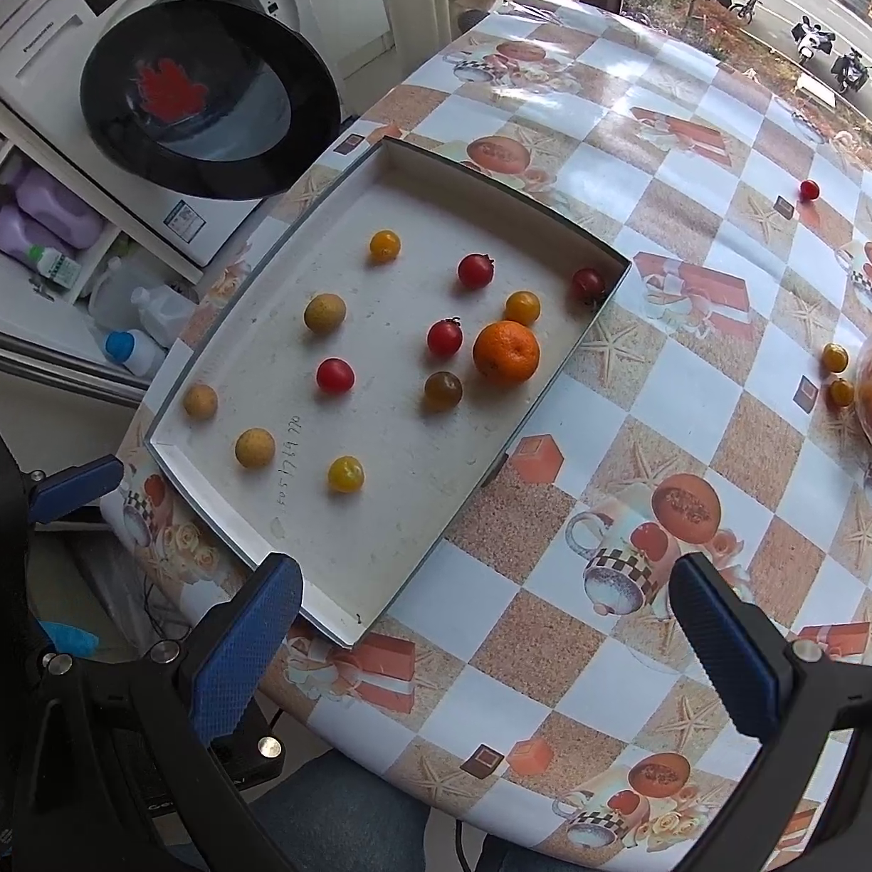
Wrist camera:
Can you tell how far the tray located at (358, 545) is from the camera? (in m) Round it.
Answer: I'd estimate 0.26 m.
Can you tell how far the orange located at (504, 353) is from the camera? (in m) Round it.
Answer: I'd estimate 0.25 m.
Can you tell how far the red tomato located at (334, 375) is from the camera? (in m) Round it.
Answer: I'd estimate 0.26 m.
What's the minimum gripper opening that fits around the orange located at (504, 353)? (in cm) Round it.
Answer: 4 cm, roughly.
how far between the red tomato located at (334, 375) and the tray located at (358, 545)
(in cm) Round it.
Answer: Around 11 cm, point to point.
